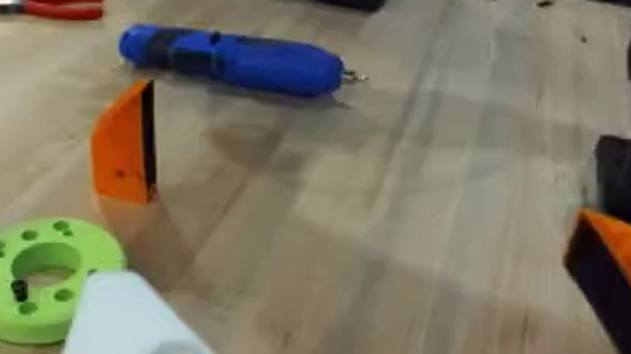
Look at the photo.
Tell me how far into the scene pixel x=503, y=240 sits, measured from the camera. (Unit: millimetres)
Close to 474 mm.
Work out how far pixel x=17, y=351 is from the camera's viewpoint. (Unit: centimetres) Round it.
34 cm, roughly.
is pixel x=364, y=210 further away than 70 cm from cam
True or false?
false
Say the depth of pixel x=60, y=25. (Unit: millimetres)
It's about 692 mm away.
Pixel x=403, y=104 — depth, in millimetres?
Maybe 622 mm.
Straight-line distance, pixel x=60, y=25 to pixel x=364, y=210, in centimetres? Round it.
Looks like 41 cm.
